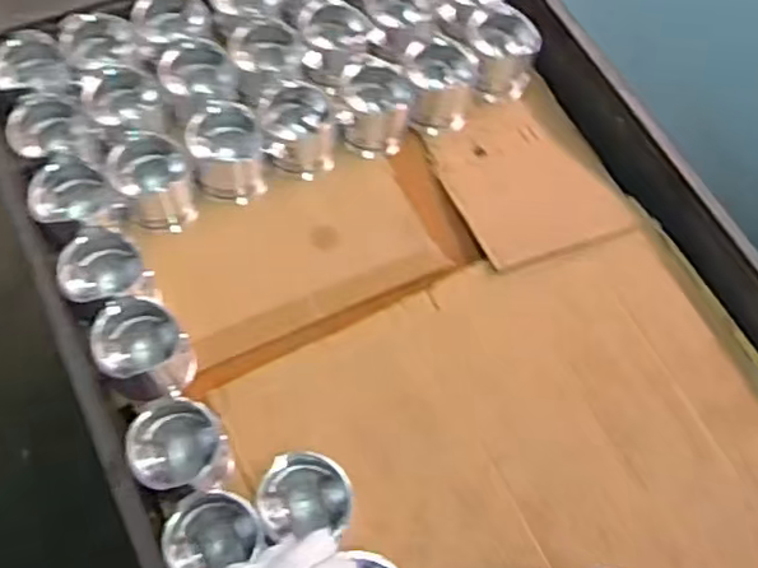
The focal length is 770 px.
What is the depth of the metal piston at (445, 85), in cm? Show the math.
Opposite edges: (439, 35), (439, 135)
Real size ~ 12.8 cm
Apparent size = 135 - 35 = 100 px
Distance from the camera = focal length * real size / apparent size = 770 * 12.8 / 100 = 98.6 cm
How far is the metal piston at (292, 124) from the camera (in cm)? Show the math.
Opposite edges: (301, 80), (301, 178)
Real size ~ 12.1 cm
Apparent size = 178 - 80 = 98 px
Distance from the camera = focal length * real size / apparent size = 770 * 12.1 / 98 = 95.1 cm
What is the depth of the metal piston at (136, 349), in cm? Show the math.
Opposite edges: (89, 349), (192, 349)
Real size ~ 10.8 cm
Apparent size = 192 - 89 = 103 px
Distance from the camera = focal length * real size / apparent size = 770 * 10.8 / 103 = 80.7 cm
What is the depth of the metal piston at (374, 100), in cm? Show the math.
Opposite edges: (372, 55), (372, 158)
Real size ~ 13.0 cm
Apparent size = 158 - 55 = 103 px
Distance from the camera = focal length * real size / apparent size = 770 * 13.0 / 103 = 97.2 cm
